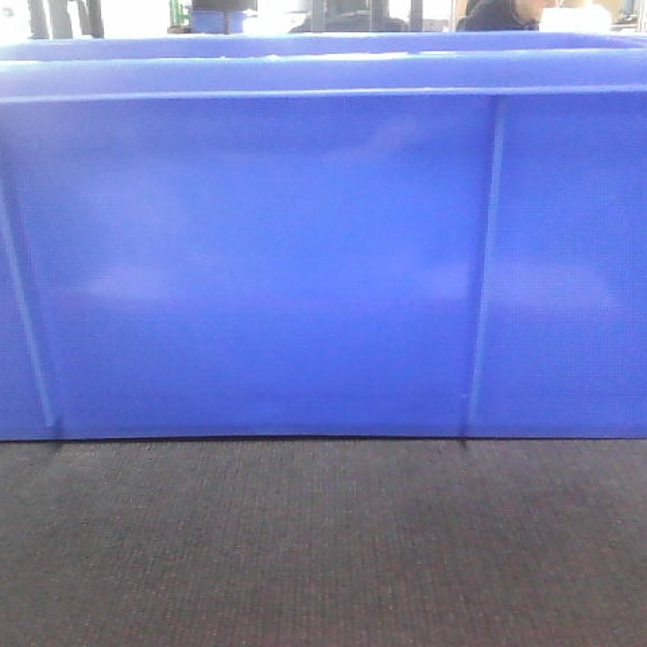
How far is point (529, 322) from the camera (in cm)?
29.0
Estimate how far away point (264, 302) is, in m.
0.283
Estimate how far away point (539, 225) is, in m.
0.272
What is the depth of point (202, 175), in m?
0.261
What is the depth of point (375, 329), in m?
0.289
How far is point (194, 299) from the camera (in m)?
0.283
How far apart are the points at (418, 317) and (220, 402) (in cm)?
9.9
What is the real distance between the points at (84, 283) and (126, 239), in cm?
2.9
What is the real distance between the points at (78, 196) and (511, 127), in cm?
17.4
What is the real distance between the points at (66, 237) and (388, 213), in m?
0.134
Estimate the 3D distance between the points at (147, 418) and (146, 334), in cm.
4.6
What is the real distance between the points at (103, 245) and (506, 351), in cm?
18.0
